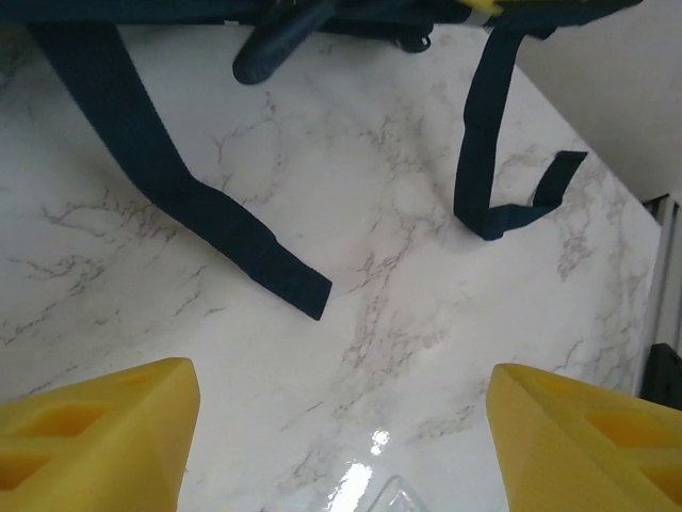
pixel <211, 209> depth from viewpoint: 205 millimeters
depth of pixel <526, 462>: 77 millimeters
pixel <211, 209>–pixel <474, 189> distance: 172 millimeters
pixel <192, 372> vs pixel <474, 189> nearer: pixel <192, 372>
